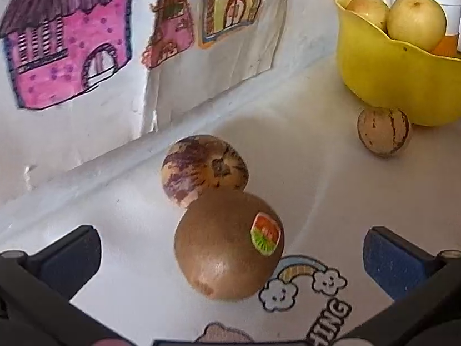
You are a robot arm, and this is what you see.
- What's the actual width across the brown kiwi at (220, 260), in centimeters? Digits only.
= 5.3
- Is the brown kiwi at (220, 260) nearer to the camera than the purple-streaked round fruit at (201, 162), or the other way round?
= brown kiwi
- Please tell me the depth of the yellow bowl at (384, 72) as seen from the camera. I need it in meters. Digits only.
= 0.381
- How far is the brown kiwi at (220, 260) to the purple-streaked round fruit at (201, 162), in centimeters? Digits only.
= 7.0
